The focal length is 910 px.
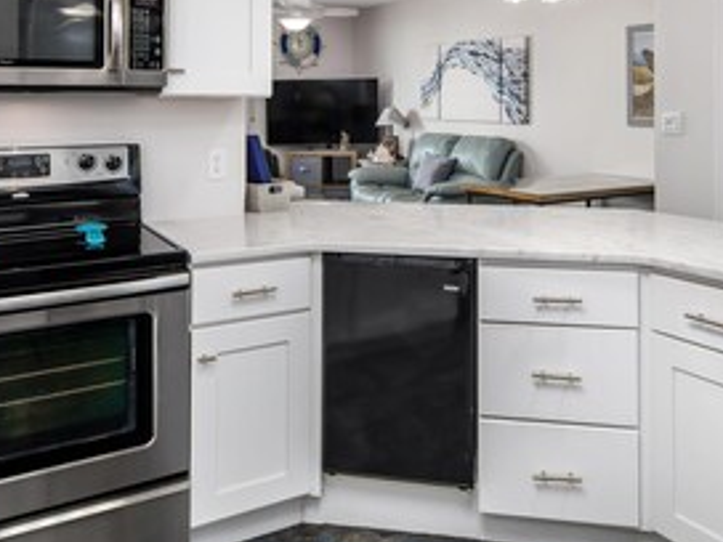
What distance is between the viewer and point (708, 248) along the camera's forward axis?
250 cm

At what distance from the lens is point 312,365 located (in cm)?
272

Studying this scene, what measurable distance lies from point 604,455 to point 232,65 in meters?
1.68

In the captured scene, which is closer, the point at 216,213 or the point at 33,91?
the point at 33,91

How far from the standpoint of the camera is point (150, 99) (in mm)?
3069

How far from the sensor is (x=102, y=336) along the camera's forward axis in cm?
231

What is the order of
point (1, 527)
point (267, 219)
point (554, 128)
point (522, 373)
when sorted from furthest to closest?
1. point (554, 128)
2. point (267, 219)
3. point (522, 373)
4. point (1, 527)

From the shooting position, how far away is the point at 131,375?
2366 mm

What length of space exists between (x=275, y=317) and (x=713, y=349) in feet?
3.94

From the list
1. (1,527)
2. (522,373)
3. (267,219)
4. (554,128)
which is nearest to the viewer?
(1,527)

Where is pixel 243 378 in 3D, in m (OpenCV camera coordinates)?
(-0.34, 0.31, 2.59)

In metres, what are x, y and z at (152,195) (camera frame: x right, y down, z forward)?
(-0.70, -0.25, 3.11)

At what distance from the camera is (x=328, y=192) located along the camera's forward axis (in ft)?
31.8

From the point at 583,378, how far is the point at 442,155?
550cm

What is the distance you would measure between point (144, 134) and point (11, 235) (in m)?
0.66

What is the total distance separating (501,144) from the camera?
23.9 feet

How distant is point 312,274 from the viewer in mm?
2706

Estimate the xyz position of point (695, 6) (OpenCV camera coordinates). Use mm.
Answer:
(1543, -1214, 4247)

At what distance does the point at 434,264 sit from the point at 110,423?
98cm

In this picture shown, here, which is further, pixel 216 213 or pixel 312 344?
pixel 216 213

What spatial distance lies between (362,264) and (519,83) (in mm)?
5127

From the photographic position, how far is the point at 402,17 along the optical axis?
9.18 metres

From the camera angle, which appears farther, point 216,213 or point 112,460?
point 216,213
